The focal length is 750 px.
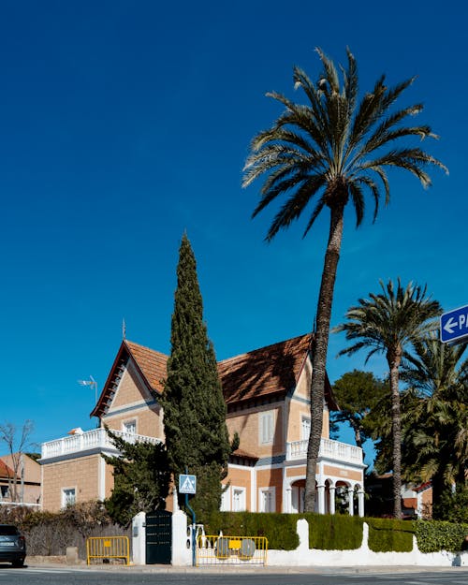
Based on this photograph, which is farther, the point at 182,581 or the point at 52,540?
the point at 52,540

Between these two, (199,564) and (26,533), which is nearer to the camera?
(199,564)

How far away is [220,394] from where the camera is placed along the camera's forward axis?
2909 cm

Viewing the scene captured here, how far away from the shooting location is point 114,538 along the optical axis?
26.8 m

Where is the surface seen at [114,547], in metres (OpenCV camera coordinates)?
(-4.20, 8.97, 26.56)

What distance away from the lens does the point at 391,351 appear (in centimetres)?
3847

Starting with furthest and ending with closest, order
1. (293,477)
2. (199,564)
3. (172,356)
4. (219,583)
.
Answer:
1. (293,477)
2. (172,356)
3. (199,564)
4. (219,583)

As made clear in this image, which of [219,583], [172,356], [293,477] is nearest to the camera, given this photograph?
[219,583]

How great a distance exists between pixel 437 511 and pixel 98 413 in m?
19.3

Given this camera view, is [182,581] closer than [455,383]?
Yes

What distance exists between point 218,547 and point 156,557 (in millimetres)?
2051

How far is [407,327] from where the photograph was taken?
38000mm

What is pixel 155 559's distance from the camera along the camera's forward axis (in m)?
24.4

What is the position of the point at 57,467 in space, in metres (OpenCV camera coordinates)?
(-8.62, 8.55, 36.84)

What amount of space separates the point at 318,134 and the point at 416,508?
39759mm

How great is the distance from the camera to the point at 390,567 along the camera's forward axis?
2842cm

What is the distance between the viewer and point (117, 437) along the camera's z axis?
2877cm

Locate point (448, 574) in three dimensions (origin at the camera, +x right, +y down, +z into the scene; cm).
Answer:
(685, 899, 2405)

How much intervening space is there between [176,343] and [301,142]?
9493 millimetres

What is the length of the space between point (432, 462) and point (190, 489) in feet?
71.3

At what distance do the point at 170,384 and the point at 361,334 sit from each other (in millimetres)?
13630

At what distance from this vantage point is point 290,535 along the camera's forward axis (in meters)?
26.0

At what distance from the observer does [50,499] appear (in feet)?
122
